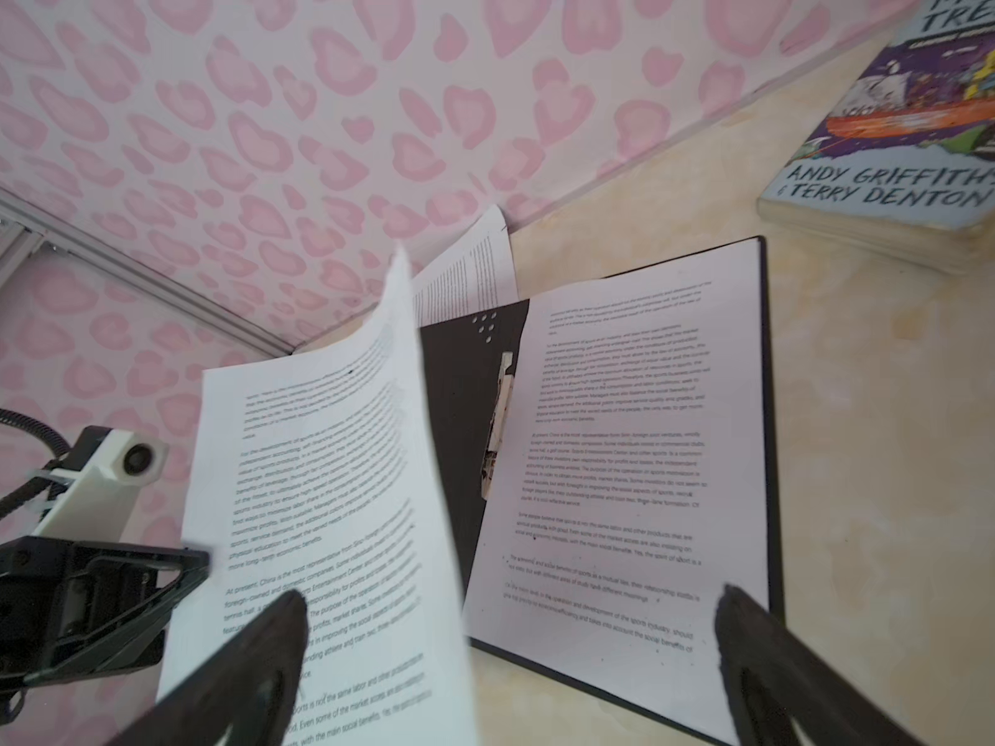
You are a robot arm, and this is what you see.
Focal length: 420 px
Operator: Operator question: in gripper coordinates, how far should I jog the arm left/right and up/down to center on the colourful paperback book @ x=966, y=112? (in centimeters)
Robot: right: 26.6 centimeters and up: 10.5 centimeters
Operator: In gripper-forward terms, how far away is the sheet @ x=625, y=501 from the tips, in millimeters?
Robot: about 162 millimeters
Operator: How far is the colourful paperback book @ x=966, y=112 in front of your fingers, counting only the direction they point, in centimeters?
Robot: about 21.2 centimeters
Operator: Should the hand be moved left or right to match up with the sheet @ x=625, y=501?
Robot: right
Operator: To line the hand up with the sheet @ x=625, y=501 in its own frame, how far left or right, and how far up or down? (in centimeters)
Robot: right: 8.6 centimeters and down: 11.9 centimeters
